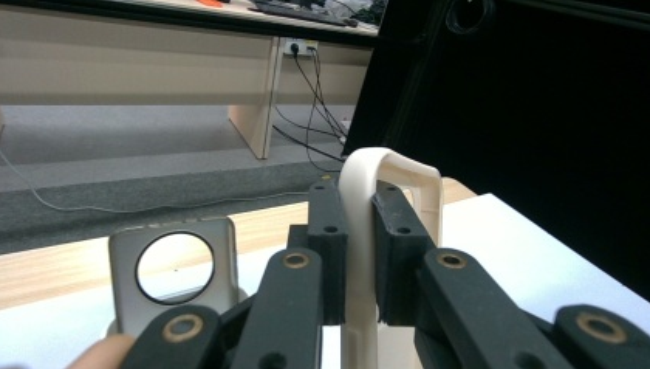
Query: ok so pixel (361,93) and pixel (578,220), which one is further away from the camera in this shot
Use a full sentence.
Result: Of the pair pixel (361,93) and pixel (578,220), the one farther out is pixel (361,93).
Query: Going by depth from the camera, is pixel (191,110) the nearer one relative to pixel (274,168)? True or false?
Result: false
Query: Judging from the image, how far is pixel (361,93) from pixel (274,168)? Use a full sentence.
Result: As the crow flies, pixel (361,93) to pixel (274,168) is 64 centimetres.
Query: I'd like the distance from the camera to pixel (101,87). Use a full sentence.
Result: The estimated depth of pixel (101,87) from the camera is 135 centimetres.
Query: Camera-to-pixel (37,72) range? Use a full sentence.
Result: From where the picture was taken, pixel (37,72) is about 123 centimetres away.
Query: depth from camera for pixel (361,37)
Use a full sentence.
Result: Judging by eye, pixel (361,37) is 123 centimetres from the camera.
